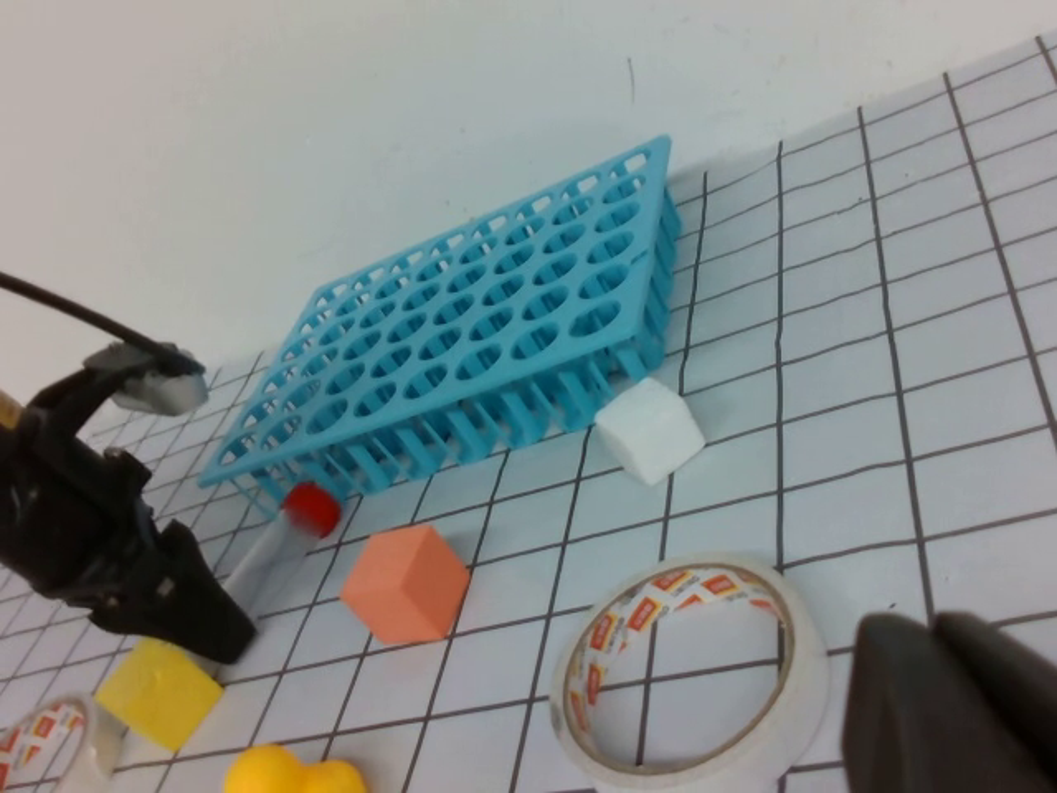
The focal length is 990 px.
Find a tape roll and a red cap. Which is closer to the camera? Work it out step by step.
Tape roll: pixel (750, 760), depth ≈ 29.1 cm
Red cap: pixel (314, 511), depth ≈ 52.1 cm
Comparison: 29.1 < 52.1
Closer: tape roll
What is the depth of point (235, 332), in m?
0.81
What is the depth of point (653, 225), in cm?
49.5
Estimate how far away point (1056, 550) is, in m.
0.31
